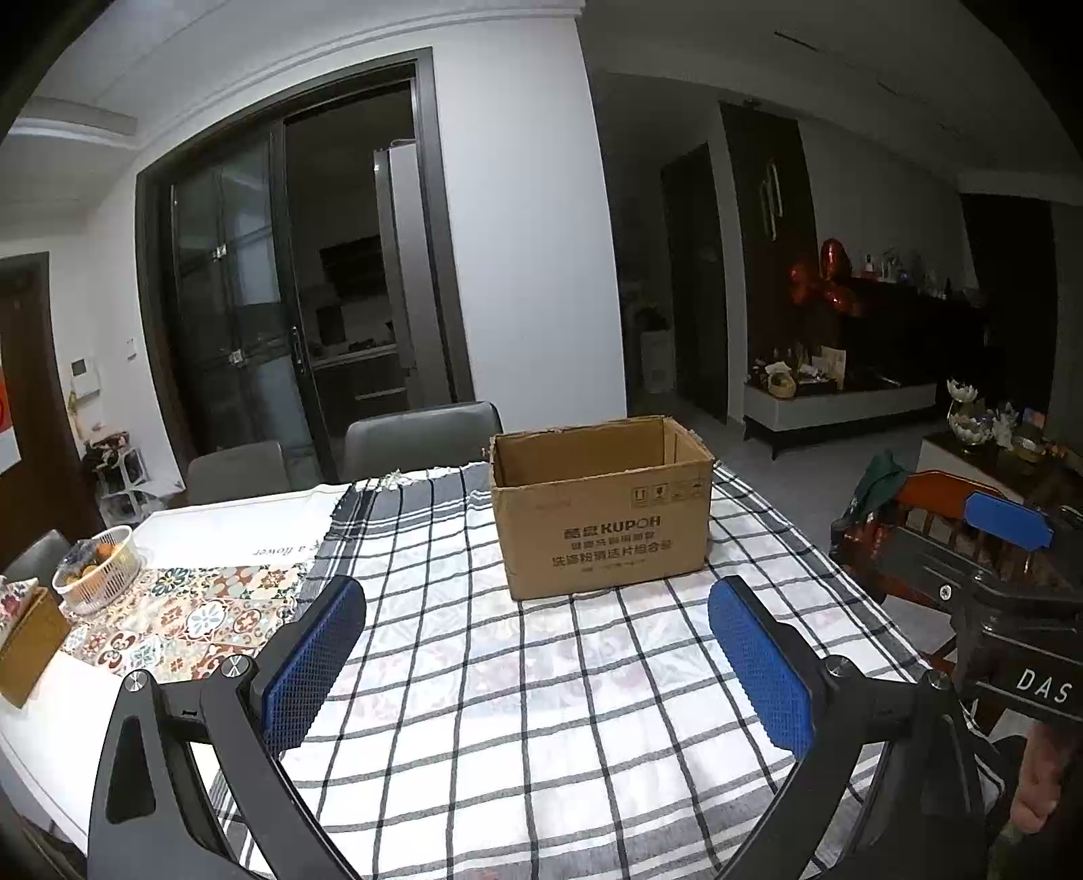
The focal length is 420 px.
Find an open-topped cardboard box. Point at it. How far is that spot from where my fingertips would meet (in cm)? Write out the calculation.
Where the fingertips would meet: pixel (535, 568), depth: about 13.1 cm
Open-topped cardboard box: pixel (603, 522), depth: about 41.8 cm
Ahead = object depth - fingertip depth = 41.8 - 13.1 = 28.7 cm
Right of the fingertips: about 6.9 cm
Down from the fingertips: about 2.8 cm
Total distance = sqrt(ahead^2 + right^2 + down^2) = sqrt(28.7^2 + 6.9^2 + 2.8^2) = 29.7 cm
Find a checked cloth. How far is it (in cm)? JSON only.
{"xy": [542, 711], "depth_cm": 31.9}
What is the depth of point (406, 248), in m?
1.489
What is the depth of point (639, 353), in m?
3.549
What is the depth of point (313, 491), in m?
0.823
